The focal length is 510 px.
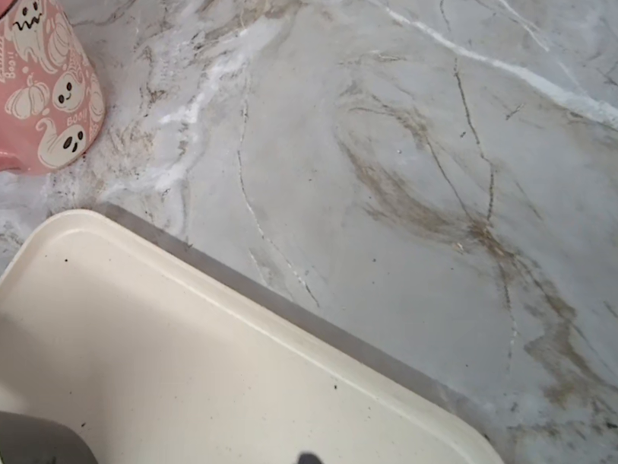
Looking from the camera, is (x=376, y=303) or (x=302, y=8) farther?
(x=302, y=8)

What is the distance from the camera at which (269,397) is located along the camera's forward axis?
26.0 centimetres

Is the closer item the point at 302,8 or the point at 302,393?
the point at 302,393

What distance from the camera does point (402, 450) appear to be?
0.26 m

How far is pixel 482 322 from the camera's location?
28.2 cm

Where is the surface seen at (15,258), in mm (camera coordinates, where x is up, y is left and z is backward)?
(-16, 171, -270)

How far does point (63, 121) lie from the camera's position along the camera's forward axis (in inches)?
10.80

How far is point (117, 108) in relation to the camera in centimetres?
32.7

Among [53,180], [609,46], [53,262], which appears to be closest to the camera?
[53,262]

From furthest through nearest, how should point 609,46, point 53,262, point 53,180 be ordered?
point 609,46
point 53,180
point 53,262

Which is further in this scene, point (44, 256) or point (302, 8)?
point (302, 8)

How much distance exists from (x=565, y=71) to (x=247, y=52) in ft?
0.61

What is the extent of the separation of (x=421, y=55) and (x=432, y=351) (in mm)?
171

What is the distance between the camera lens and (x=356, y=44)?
346 millimetres

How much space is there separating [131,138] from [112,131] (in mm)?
16

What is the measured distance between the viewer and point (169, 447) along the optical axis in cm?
25.0

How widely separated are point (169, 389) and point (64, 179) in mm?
145

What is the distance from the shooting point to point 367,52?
13.50 inches

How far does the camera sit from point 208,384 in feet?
0.86

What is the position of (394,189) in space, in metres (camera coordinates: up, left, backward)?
(0.023, -0.044, -0.308)

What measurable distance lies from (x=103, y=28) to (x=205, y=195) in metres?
0.16

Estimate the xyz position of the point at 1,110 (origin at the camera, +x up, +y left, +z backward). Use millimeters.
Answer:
(60, 162, -237)

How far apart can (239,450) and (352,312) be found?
0.280ft
